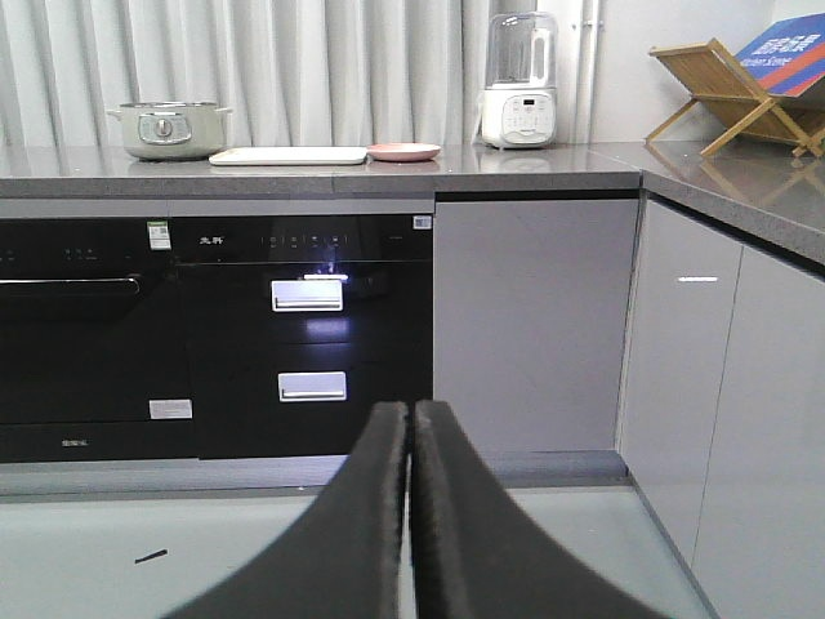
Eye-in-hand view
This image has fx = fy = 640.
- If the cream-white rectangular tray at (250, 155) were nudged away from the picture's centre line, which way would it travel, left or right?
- Left
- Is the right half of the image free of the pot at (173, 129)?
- Yes
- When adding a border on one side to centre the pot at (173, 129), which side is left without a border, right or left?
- Right
